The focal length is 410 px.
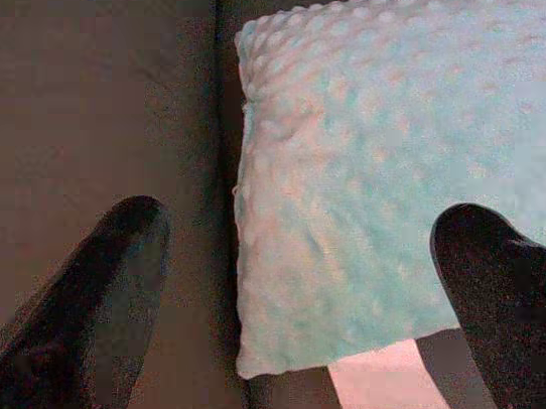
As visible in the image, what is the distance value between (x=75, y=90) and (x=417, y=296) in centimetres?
21.3

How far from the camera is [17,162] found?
20.7cm

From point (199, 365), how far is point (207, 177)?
0.380 ft

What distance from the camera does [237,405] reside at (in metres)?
0.239

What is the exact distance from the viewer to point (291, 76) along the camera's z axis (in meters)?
0.251

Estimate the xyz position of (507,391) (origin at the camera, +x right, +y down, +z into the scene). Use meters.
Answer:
(0.042, 0.034, 0.074)

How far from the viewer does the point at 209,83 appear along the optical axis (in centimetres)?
30.4

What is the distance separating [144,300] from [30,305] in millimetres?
23

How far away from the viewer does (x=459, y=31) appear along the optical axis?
23.4 cm

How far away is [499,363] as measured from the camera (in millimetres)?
76

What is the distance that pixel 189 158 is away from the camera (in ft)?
0.866

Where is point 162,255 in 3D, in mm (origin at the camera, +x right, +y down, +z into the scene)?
(-26, 12, 99)

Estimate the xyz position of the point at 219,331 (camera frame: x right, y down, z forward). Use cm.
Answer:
(-3.2, 7.5, 24.5)

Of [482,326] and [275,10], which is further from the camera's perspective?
[275,10]

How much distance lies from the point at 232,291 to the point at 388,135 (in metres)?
0.136

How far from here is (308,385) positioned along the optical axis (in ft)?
0.811

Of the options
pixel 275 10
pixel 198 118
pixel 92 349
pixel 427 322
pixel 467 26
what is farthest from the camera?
pixel 275 10

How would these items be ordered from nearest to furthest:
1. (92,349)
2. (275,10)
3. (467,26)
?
(92,349), (467,26), (275,10)

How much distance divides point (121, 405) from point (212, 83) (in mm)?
268

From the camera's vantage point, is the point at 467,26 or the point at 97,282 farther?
the point at 467,26

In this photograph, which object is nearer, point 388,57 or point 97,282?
point 97,282

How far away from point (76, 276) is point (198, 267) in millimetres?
178

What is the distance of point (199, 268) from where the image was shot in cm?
24.7
